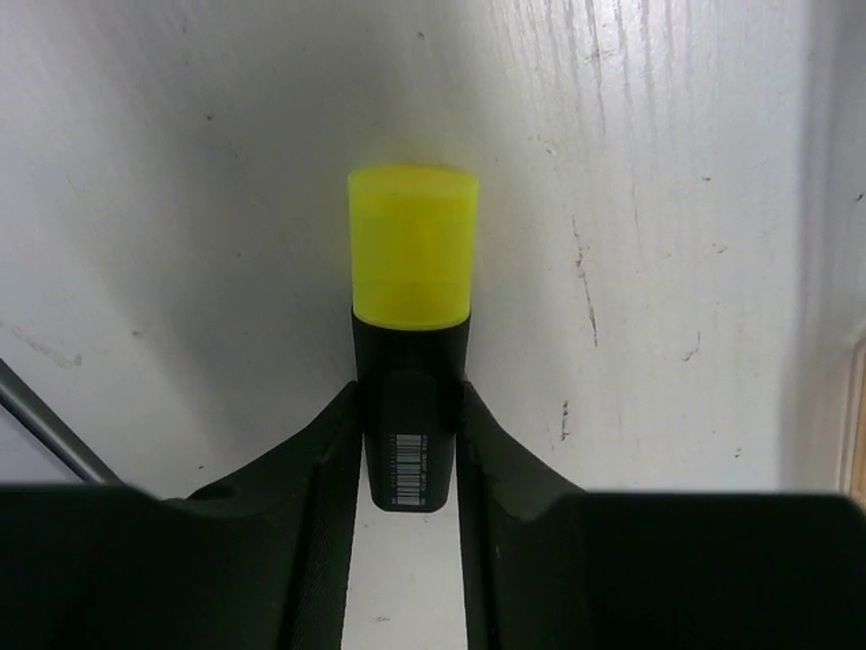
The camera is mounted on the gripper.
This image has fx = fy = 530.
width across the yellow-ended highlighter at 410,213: 2.7 centimeters
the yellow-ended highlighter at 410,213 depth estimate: 10.5 centimeters
